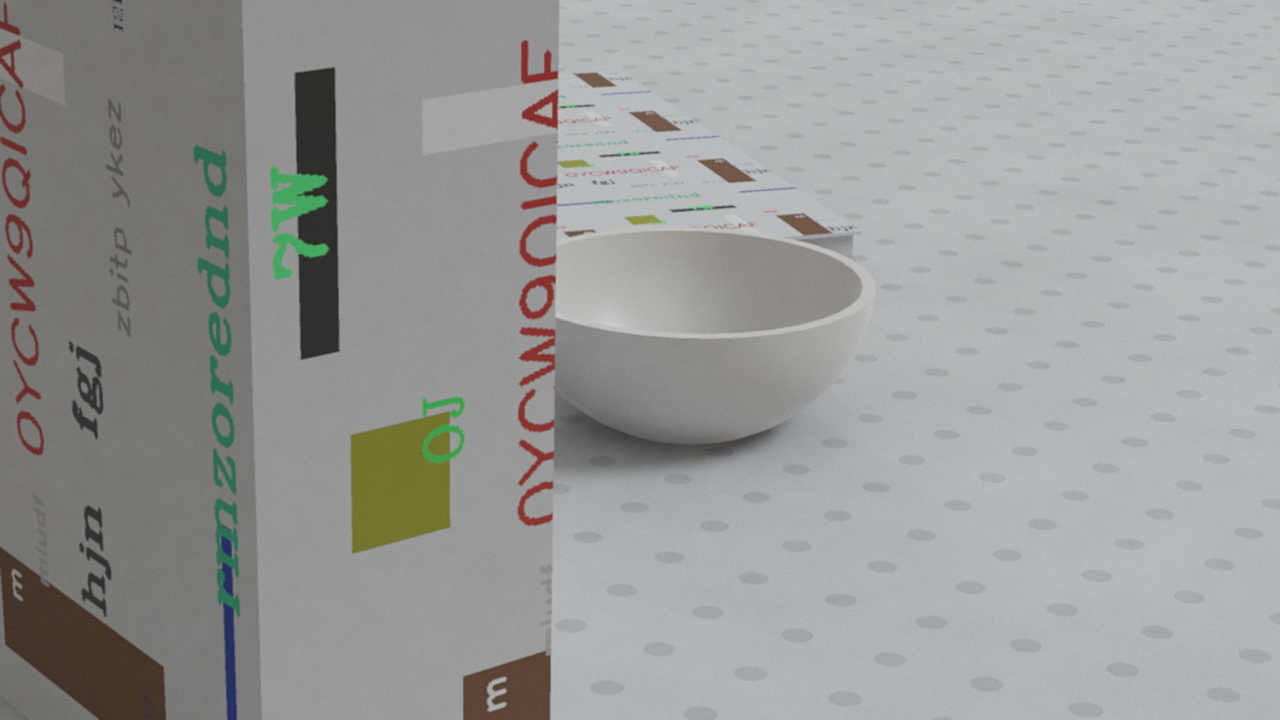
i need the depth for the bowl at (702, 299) 64.3 centimeters
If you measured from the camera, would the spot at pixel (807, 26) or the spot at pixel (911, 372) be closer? The spot at pixel (911, 372)
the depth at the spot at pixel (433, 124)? 37.9 centimeters
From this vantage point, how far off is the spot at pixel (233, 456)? 38.0 centimeters
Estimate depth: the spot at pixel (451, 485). 39.9 centimeters
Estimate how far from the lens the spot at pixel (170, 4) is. 36.9 centimeters
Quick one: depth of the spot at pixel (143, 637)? 41.6 centimeters
